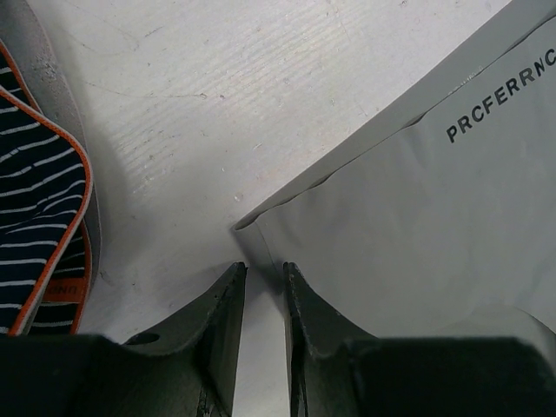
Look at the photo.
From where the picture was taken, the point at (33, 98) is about 0.11 metres away.
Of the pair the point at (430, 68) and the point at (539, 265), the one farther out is the point at (539, 265).
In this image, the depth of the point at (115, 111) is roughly 0.13 metres.
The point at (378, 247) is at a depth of 0.16 metres.
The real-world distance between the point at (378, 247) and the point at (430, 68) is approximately 0.09 metres.
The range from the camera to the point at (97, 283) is 0.14 metres.
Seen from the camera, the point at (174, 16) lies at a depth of 0.12 metres.
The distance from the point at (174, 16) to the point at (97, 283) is 0.11 metres.
